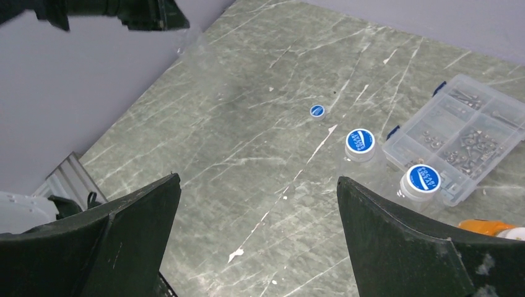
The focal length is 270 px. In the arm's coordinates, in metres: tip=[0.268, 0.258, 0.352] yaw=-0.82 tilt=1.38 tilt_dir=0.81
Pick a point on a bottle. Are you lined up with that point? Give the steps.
Bottle: at (361, 158)
Where the gripper would land if it went straight down: (326, 255)
Offset right in the picture ≈ 0.065 m
Offset up in the picture ≈ 0.072 m
Picture right, in the arm's axes = (cos(yaw), sin(yaw)) = (cos(-0.82), sin(-0.82)) = (0.682, -0.731)
Picture up, in the arm's axes = (-sin(yaw), cos(yaw)) = (0.731, 0.682)
Move = offset right × picture right + offset up × picture up = 0.065 × (0.682, -0.731) + 0.072 × (0.731, 0.682) = (0.097, 0.002) m
New position = tip + move = (0.268, 0.258) + (0.097, 0.002) = (0.365, 0.260) m
Length of the move = √(0.097² + 0.002²) = 0.097 m
Lined up (within 0.02 m)? 0.097 ≥ 0.02, so no
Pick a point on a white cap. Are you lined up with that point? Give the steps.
White cap: at (420, 182)
Where the gripper would land if it went straight down: (326, 255)
Offset right in the picture ≈ 0.113 m
Offset up in the picture ≈ 0.036 m
Picture right, in the arm's axes = (cos(yaw), sin(yaw)) = (cos(-0.82), sin(-0.82)) = (0.682, -0.731)
Picture up, in the arm's axes = (-sin(yaw), cos(yaw)) = (0.731, 0.682)
Move = offset right × picture right + offset up × picture up = 0.113 × (0.682, -0.731) + 0.036 × (0.731, 0.682) = (0.103, -0.058) m
New position = tip + move = (0.268, 0.258) + (0.103, -0.058) = (0.371, 0.200) m
Length of the move = √(0.103² + (-0.058)²) = 0.118 m
Lined up (within 0.02 m)? 0.118 ≥ 0.02, so no
